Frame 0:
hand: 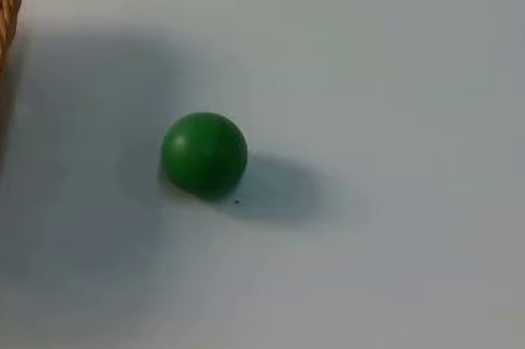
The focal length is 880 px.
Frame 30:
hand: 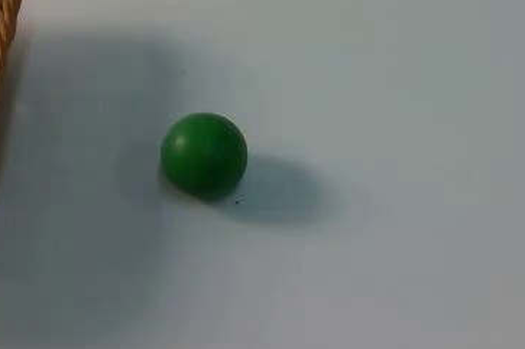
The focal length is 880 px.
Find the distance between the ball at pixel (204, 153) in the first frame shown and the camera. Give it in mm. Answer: 431
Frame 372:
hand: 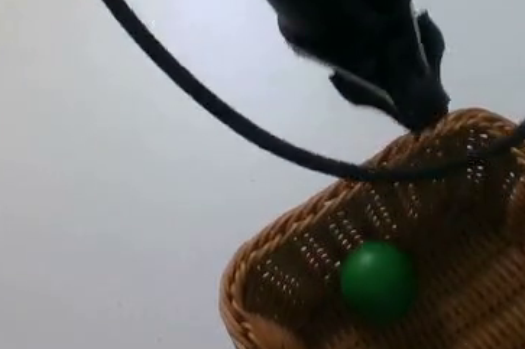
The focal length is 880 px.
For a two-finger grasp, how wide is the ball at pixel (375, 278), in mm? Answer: 44
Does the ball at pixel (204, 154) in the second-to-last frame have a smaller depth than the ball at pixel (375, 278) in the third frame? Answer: Yes.
